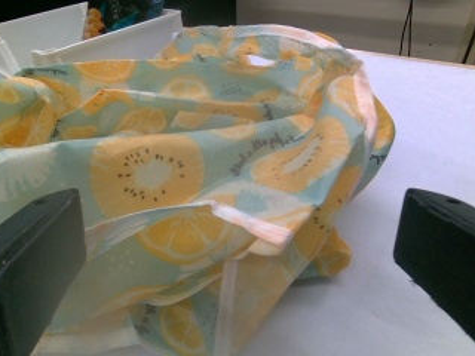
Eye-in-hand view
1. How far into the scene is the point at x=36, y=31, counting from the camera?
Approx. 53 cm.
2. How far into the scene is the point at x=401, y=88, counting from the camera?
Approx. 37 cm.
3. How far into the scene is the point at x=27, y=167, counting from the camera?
Approx. 11 cm.
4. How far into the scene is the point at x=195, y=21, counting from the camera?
Approx. 128 cm.
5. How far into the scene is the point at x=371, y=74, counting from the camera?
Approx. 41 cm.
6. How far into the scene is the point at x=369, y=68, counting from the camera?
Approx. 42 cm.
